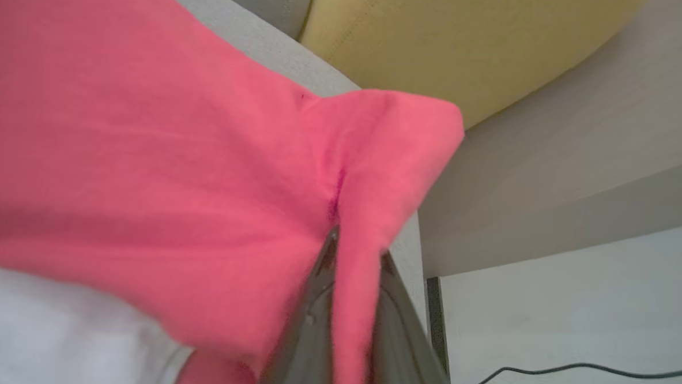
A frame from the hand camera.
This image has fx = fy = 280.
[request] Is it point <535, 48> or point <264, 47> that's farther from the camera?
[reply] Point <535, 48>
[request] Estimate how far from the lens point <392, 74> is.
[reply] Around 403 mm
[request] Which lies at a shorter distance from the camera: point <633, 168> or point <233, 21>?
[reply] Point <233, 21>
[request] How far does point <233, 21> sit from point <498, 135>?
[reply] Around 406 mm
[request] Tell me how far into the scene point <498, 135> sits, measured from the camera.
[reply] Around 457 mm
